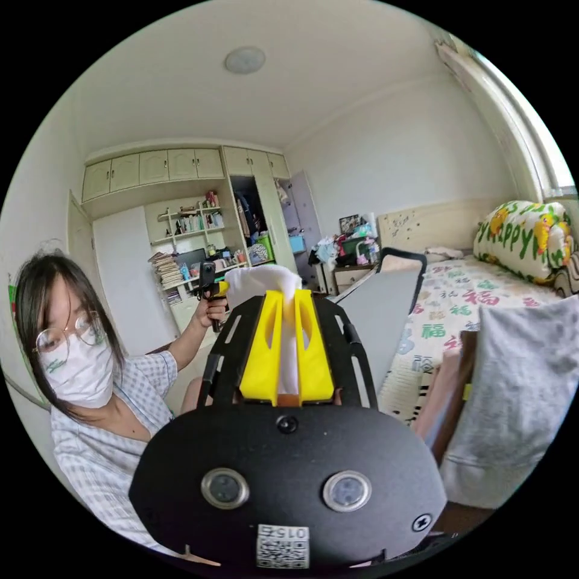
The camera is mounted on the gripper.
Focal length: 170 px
Question: How far is pixel (181, 294) from me, looking through this camera? Give it in metres. Round it. Leave out the unit.
Answer: 2.1

Question: Let me know whether pixel (385, 190) is farther from the camera than 4 m.
Answer: no

Question: Which of the two, pixel (163, 192) or pixel (332, 418), is further from the camera?
Answer: pixel (163, 192)

Question: Is it pixel (438, 321) or pixel (216, 225) that's closer to the camera?
Answer: pixel (438, 321)

Question: I want to know how far pixel (211, 160) is from the camera. Give it in metres. Round it. Leave out the unit.
Answer: 2.2

